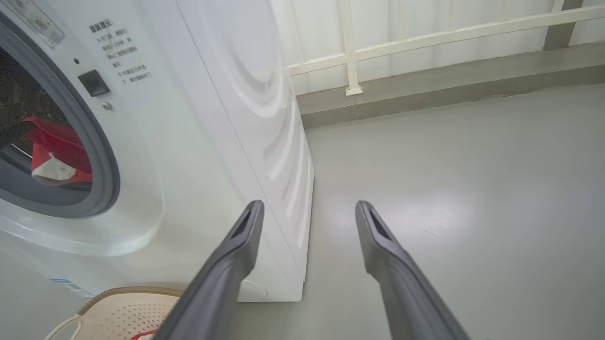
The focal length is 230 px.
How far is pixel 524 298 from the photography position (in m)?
0.406

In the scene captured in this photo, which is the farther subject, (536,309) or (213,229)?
(536,309)

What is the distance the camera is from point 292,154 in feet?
1.799

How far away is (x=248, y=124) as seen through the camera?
32.5cm

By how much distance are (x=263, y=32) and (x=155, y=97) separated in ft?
1.050

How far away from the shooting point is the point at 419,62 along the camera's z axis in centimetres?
112.3

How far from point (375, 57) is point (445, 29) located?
31.4 cm

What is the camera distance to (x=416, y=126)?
917 millimetres

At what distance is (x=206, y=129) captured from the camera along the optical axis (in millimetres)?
232

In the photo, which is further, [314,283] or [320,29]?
[320,29]

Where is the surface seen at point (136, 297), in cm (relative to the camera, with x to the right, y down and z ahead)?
(-32.9, 21.6, 45.5)

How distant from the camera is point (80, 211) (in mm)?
368

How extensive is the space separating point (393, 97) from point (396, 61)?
0.288 metres

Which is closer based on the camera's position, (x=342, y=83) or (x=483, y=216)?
(x=483, y=216)

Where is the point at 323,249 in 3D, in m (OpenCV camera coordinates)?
(0.055, 0.153, 0.595)

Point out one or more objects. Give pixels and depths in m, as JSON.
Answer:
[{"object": "white railing", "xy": [426, 43], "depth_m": 0.975}]

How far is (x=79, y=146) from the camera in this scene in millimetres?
304

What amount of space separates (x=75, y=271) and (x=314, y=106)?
1.021 m
